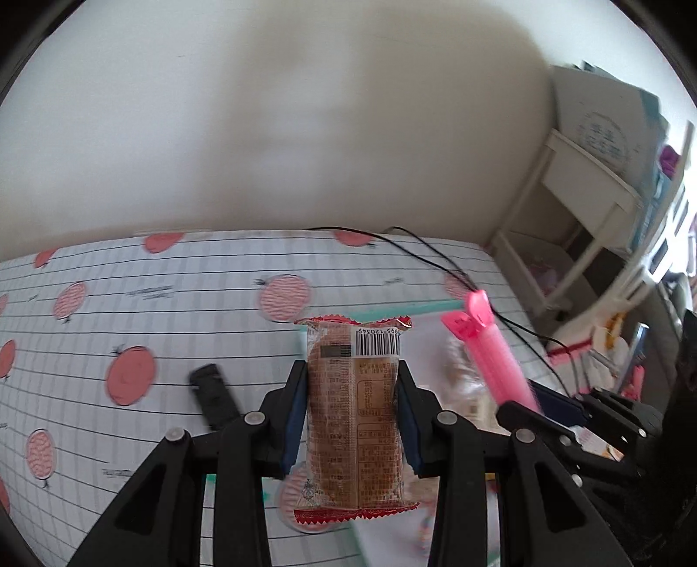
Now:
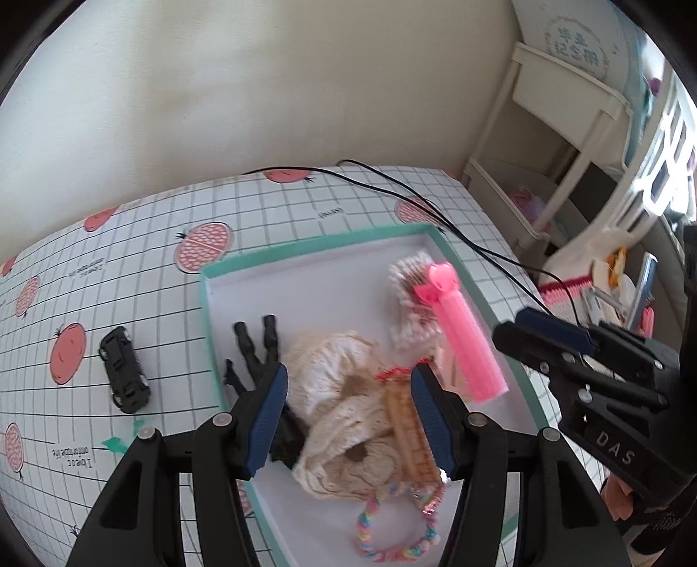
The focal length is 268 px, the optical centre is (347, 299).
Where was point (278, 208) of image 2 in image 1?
[349, 271]
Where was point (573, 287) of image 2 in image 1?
[575, 351]
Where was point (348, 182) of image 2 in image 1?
[403, 252]
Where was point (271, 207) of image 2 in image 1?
[343, 269]
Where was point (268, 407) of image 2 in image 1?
on the gripper
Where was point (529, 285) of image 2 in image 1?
[541, 350]
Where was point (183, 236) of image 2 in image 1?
[262, 283]
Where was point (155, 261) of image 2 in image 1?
[235, 303]
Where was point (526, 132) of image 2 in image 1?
[548, 208]
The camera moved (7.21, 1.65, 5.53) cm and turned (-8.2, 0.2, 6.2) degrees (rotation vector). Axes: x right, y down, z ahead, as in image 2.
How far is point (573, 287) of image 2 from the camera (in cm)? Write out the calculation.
Match in image 1: (575, 351)
Lens distortion: too large to triangulate
Estimated depth ≈ 29.8 cm
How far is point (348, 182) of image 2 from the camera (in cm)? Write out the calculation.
Match in image 1: (403, 252)
Lens distortion: too large to triangulate
Estimated depth ≈ 32.5 cm
